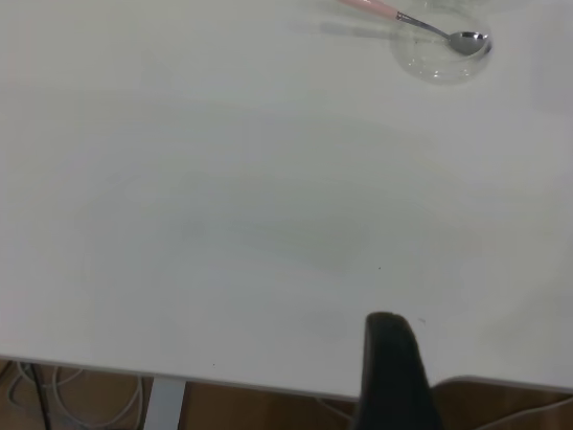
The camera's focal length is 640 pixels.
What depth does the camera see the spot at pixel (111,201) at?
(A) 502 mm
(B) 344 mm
A
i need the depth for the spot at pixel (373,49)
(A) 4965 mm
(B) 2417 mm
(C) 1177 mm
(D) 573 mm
D
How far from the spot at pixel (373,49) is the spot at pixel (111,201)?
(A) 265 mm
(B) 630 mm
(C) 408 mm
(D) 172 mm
A
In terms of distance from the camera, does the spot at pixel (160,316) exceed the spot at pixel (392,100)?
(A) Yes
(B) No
B
